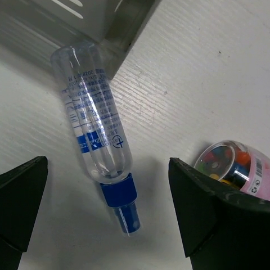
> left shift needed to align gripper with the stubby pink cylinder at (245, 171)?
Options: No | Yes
No
